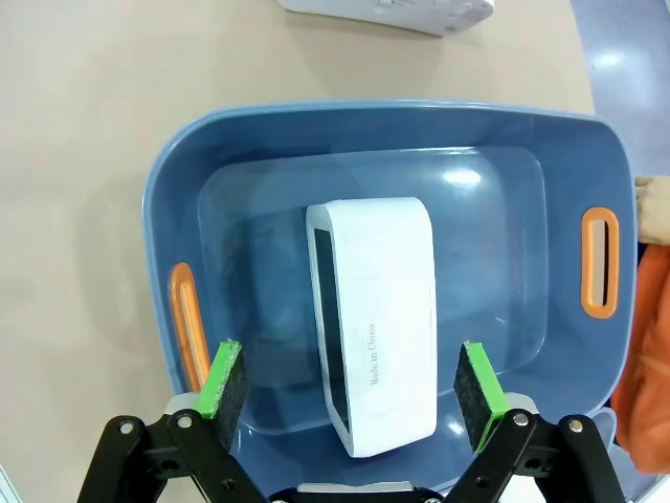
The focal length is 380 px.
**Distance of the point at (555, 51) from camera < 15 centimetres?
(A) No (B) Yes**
(A) No

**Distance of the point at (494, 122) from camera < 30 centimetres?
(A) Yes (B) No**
(A) Yes

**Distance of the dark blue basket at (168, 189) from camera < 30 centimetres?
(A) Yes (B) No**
(A) Yes

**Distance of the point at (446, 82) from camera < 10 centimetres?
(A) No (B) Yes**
(A) No

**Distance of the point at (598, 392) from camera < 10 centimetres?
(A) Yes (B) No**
(B) No

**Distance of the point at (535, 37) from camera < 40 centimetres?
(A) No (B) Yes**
(B) Yes

